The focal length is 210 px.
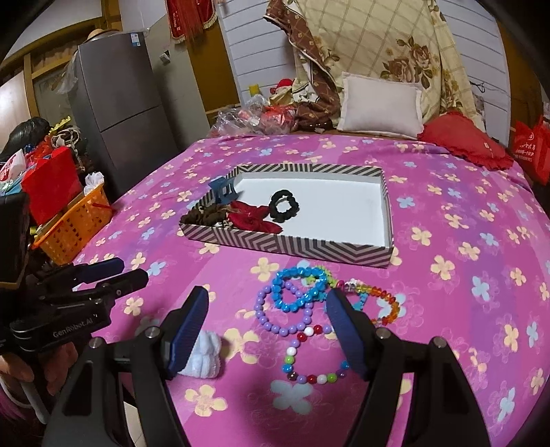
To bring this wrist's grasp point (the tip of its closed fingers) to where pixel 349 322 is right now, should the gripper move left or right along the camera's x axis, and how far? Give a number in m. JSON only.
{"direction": "right", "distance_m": 0.037}

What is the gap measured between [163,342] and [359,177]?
42.2cm

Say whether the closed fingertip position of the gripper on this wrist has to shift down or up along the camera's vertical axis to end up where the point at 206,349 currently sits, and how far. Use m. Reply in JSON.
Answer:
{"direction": "down", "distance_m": 0.068}

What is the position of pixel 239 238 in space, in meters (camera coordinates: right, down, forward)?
(-0.037, 0.004, 0.298)

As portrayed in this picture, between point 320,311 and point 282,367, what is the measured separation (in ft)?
0.242

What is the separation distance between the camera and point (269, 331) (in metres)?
0.206

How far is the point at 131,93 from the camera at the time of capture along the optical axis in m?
0.957

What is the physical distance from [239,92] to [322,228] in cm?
131.8

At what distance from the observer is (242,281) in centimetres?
26.8

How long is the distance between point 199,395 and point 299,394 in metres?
0.100

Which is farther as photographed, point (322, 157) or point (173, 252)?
point (322, 157)

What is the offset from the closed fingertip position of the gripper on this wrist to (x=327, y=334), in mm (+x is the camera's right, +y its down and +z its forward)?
(61, 63, 60)

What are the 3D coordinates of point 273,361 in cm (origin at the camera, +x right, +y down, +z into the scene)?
(0.8, 12.4, 18.0)

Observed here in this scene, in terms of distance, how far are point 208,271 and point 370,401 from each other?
0.277 metres

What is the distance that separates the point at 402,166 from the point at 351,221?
276mm

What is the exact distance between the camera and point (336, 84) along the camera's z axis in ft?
2.657

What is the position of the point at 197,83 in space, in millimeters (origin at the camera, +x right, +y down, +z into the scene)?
(-505, -1140, 1219)

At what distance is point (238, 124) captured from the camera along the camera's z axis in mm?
938

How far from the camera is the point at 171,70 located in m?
1.245

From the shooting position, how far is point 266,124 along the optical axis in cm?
91.6

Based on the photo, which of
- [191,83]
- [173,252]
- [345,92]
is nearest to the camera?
[173,252]

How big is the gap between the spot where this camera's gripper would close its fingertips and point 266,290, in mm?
117

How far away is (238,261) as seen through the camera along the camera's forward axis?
298mm

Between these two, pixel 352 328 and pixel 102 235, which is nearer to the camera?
pixel 352 328

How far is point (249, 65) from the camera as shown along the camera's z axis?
101.4 centimetres

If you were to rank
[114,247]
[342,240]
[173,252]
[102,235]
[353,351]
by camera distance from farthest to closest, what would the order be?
1. [102,235]
2. [114,247]
3. [173,252]
4. [342,240]
5. [353,351]

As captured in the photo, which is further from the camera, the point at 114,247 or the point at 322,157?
the point at 322,157
